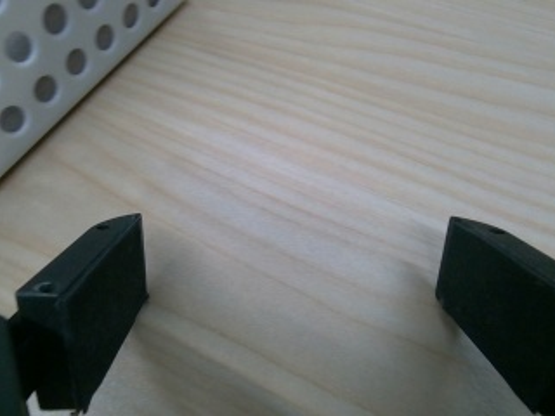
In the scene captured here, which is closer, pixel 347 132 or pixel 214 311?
pixel 214 311

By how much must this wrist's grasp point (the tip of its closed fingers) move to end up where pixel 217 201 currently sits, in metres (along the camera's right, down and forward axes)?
(-0.020, -0.010, 0.001)

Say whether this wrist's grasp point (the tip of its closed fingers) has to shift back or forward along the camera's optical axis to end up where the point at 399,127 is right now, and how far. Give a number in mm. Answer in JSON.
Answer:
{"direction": "forward", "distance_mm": 19}

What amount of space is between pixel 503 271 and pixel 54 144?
0.13 m

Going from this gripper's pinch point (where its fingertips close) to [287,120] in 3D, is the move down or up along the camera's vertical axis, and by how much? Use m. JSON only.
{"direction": "up", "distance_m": 0.039}

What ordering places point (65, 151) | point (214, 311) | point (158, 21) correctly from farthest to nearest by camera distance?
point (158, 21)
point (65, 151)
point (214, 311)

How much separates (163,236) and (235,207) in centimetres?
2.3

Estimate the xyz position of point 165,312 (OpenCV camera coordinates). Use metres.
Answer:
(-0.029, 0.027, 0.097)

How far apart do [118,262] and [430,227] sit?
87 mm

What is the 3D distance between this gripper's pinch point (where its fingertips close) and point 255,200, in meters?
0.01

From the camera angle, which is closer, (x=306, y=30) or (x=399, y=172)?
(x=399, y=172)

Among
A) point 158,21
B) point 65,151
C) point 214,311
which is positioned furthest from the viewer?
point 158,21

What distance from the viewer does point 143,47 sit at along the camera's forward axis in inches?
5.72

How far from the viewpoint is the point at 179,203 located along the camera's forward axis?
113mm

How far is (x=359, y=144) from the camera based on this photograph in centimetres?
12.7

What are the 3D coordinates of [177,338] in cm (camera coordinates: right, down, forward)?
(-2.5, 3.3, 9.4)

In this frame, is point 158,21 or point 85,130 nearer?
point 85,130

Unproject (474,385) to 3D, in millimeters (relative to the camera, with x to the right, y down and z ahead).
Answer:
(47, 43, 93)

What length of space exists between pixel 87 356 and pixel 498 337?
0.07 m

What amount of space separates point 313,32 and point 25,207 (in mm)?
124

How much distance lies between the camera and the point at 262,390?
89 millimetres

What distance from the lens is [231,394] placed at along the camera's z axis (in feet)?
0.29

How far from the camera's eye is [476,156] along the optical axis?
12.7 centimetres

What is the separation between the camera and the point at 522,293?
0.225 ft

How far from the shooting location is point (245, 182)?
0.12 m

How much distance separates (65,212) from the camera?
0.358ft

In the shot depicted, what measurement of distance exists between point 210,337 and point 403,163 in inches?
3.14
